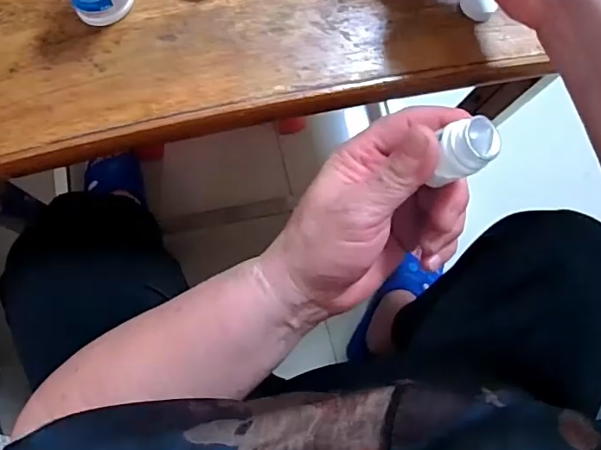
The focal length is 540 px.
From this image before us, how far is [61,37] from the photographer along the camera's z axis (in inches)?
11.77

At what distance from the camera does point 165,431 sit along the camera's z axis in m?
0.241

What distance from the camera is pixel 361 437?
0.276 meters

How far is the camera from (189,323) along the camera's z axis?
0.305 metres

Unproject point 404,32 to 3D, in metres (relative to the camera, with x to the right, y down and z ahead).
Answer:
(0.066, -0.123, 0.322)

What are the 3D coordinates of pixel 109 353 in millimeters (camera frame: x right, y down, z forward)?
(-124, 84, 324)

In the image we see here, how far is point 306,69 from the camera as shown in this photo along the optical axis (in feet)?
1.013

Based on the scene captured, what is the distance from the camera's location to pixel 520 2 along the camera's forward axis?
258mm

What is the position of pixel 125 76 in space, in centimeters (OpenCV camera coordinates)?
(-10.5, -8.6, 29.7)

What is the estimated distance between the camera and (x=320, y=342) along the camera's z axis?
91.7 centimetres

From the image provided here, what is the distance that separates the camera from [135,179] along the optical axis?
849 millimetres

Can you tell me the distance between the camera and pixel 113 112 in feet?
0.965
